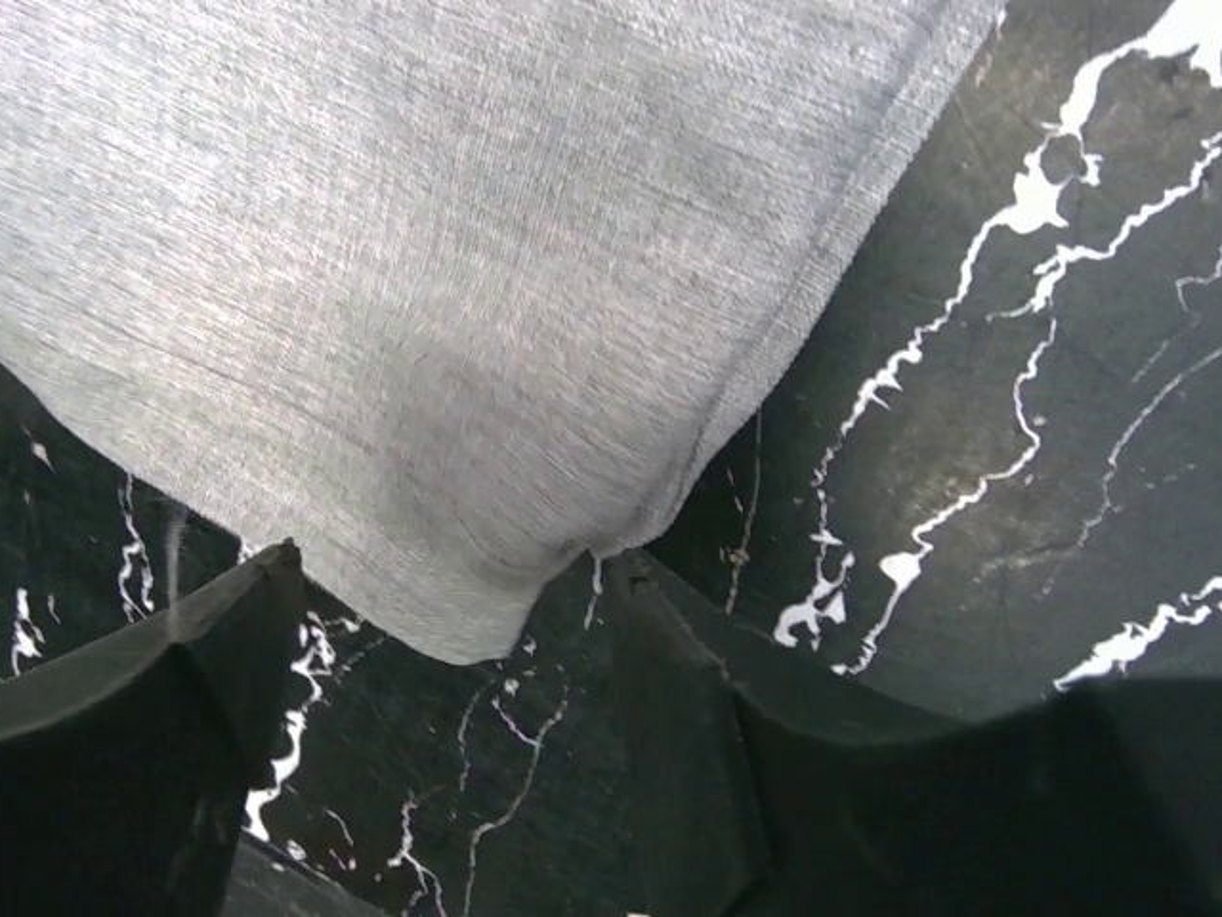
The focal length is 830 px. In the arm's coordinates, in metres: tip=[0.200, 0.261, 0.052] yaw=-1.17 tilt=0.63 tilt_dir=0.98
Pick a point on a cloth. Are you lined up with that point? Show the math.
Cloth: pixel (398, 256)
Where the gripper would land if it went straight down: (507, 502)
Error right in the picture ≈ -0.025 m
Error up in the picture ≈ 0.050 m
Picture right, in the arm's axes = (cos(yaw), sin(yaw)) = (cos(-1.17), sin(-1.17)) = (0.390, -0.921)
Picture up, in the arm's axes = (-sin(yaw), cos(yaw)) = (0.921, 0.390)
Move = error right · picture right + error up · picture up = -0.025 · (0.390, -0.921) + 0.050 · (0.921, 0.390) = (0.036, 0.043) m
Goal = tip + move = (0.200, 0.261) + (0.036, 0.043) = (0.236, 0.304) m
Length of the move = √(0.036² + 0.043²) = 0.056 m
Lined up (within 0.02 m)? 0.056 ≥ 0.02, so no
